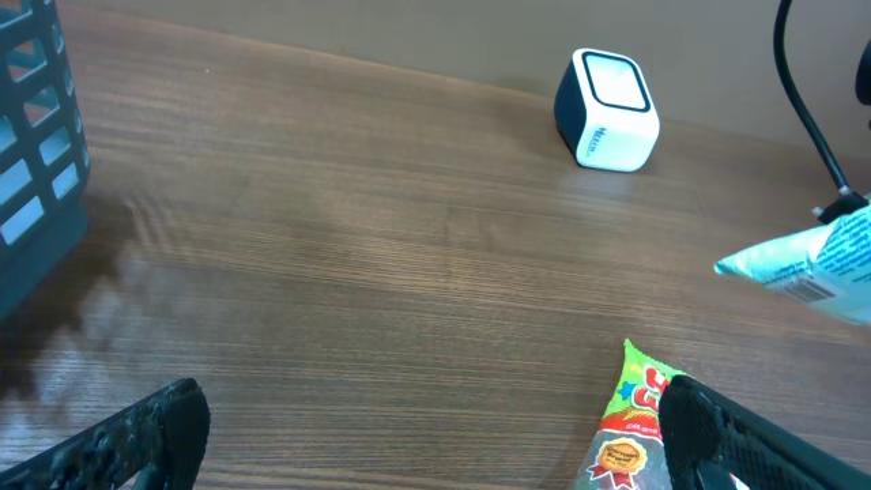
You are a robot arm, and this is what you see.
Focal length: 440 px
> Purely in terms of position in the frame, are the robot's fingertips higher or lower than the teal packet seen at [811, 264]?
The robot's fingertips are lower in the frame.
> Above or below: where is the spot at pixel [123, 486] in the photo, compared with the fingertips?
In the photo, the spot at pixel [123, 486] is below the fingertips.
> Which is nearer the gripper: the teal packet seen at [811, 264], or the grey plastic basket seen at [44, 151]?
Of the teal packet seen at [811, 264] and the grey plastic basket seen at [44, 151], the one the claw is nearest to is the teal packet.
